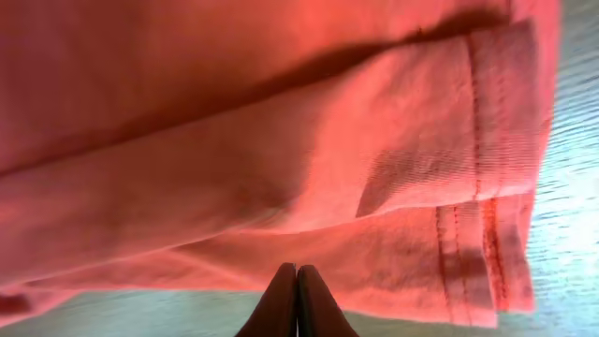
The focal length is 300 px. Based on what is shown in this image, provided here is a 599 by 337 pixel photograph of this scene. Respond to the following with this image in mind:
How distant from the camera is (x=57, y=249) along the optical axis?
0.514 ft

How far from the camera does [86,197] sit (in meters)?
0.146

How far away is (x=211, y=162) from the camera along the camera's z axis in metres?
0.129

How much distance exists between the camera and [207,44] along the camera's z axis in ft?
0.393

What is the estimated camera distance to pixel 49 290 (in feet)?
0.583

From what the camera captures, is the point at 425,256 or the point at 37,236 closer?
the point at 425,256

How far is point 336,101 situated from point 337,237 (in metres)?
0.061

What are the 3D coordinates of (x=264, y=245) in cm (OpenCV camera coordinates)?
(-1.5, 3.7, 14.4)

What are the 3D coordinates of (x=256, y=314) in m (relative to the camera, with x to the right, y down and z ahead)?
(-0.008, 0.030, 0.063)

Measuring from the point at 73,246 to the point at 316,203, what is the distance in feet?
0.426

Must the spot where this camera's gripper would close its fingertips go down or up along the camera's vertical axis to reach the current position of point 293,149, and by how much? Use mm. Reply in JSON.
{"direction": "up", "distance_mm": 42}

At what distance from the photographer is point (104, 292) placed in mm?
191

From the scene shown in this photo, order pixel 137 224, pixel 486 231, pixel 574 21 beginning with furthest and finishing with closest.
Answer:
pixel 137 224, pixel 486 231, pixel 574 21

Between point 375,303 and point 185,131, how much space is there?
0.369 ft

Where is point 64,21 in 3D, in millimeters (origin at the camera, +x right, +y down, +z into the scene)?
(-99, -62, 127)

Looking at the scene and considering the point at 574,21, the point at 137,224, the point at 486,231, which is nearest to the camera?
the point at 574,21

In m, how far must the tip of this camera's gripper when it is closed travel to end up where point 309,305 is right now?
0.029

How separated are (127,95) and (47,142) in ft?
0.178

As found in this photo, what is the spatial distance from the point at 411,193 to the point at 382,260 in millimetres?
38

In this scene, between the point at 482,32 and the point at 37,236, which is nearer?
the point at 482,32

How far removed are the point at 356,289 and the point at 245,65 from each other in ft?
0.352

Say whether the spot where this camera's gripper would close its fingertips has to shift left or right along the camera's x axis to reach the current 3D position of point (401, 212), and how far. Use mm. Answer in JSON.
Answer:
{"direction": "right", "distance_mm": 44}

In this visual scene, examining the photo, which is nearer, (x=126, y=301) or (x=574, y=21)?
(x=574, y=21)

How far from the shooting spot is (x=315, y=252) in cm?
13.8

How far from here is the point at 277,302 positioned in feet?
0.219

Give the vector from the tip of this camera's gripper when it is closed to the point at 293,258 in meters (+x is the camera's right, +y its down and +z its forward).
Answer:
(-0.001, 0.008, 0.047)

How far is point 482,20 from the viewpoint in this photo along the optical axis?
98mm
